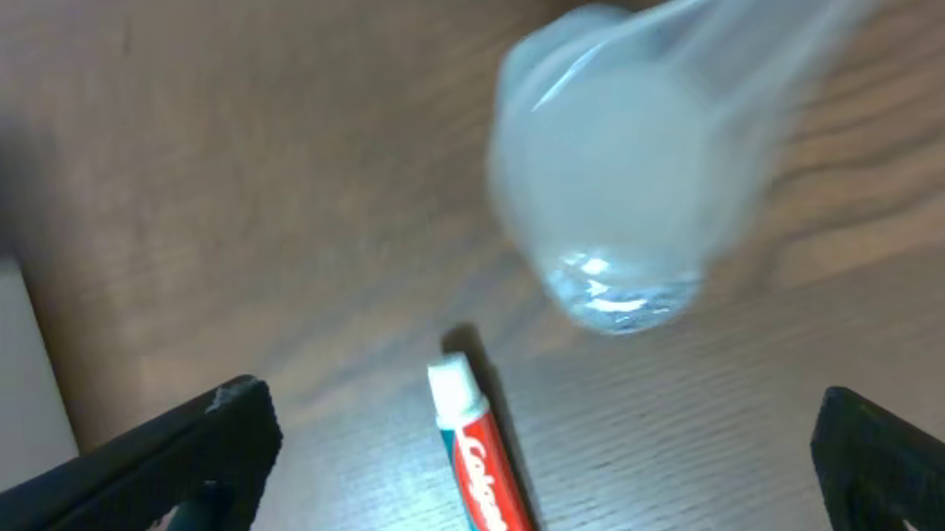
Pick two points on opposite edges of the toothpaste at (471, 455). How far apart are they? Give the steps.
Actual size ≈ 2.0 cm
Edge pixels: (453, 462), (502, 444)
Size in the image = √((502 − 453)² + (462 − 444)²) = 52 px
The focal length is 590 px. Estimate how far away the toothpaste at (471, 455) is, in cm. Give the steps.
Depth = focal length × actual size ÷ size in the image = 590 × 2.0 ÷ 52 = 22.7 cm
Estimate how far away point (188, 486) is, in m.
0.074
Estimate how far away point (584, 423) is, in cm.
24.5
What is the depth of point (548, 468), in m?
0.247
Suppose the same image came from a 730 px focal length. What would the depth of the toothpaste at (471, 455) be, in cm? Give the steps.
Depth = focal length × actual size ÷ size in the image = 730 × 2.0 ÷ 52 = 28.1 cm
